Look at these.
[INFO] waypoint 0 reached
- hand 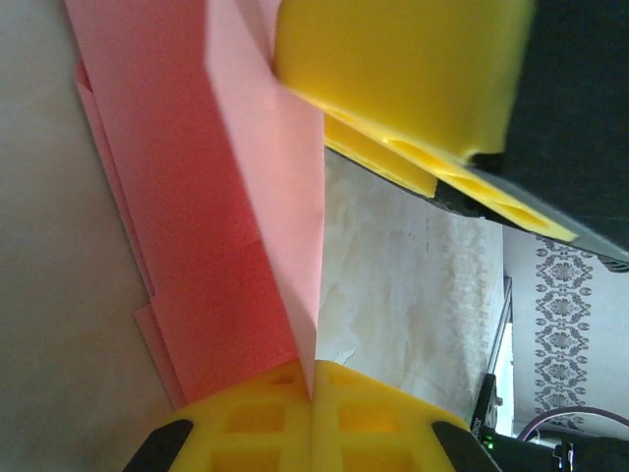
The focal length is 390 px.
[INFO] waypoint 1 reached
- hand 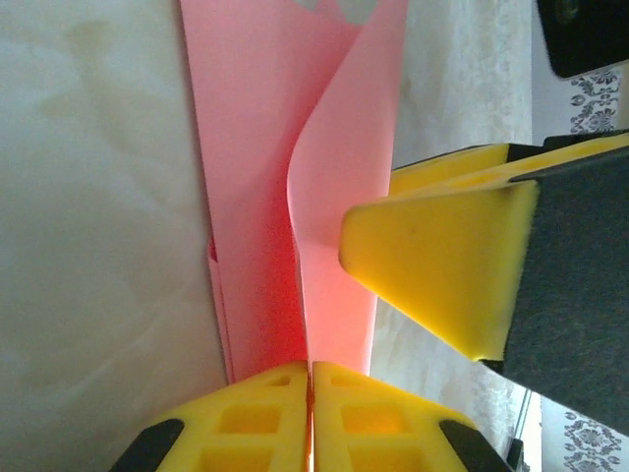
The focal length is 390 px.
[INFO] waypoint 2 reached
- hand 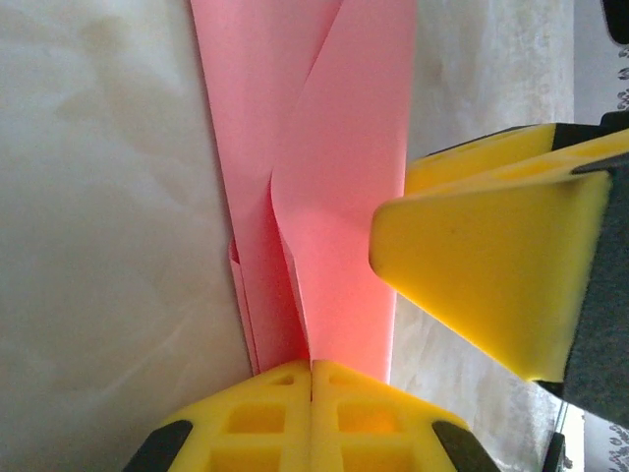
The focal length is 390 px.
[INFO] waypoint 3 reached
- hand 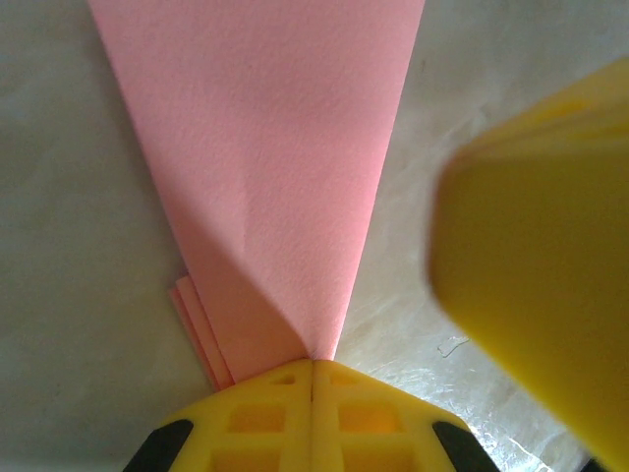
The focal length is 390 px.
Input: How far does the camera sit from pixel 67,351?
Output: roughly 6.2 centimetres
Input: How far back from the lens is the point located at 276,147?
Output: roughly 6.6 centimetres
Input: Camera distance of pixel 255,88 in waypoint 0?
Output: roughly 6.6 centimetres
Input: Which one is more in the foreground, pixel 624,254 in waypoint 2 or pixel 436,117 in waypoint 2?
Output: pixel 624,254 in waypoint 2
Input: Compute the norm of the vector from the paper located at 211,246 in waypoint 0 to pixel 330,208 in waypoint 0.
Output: roughly 6.3 centimetres
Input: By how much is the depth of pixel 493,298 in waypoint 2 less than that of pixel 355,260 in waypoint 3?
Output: 2.3 centimetres
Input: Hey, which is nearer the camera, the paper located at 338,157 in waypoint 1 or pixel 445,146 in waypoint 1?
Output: the paper located at 338,157 in waypoint 1
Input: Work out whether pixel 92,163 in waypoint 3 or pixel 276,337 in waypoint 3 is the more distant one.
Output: pixel 276,337 in waypoint 3
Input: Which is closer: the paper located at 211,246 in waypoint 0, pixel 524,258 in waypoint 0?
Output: the paper located at 211,246 in waypoint 0
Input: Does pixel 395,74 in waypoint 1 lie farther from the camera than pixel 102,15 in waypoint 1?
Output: yes
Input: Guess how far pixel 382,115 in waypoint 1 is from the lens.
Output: roughly 12.2 centimetres
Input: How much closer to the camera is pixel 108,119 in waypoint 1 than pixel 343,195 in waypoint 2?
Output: 3.1 centimetres
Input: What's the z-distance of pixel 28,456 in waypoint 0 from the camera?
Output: roughly 6.1 centimetres
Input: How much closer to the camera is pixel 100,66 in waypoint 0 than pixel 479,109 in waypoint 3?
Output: 3.2 centimetres
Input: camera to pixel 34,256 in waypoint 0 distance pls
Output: roughly 6.1 centimetres
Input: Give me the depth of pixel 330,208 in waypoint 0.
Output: roughly 13.8 centimetres
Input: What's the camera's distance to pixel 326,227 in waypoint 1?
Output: roughly 10.7 centimetres
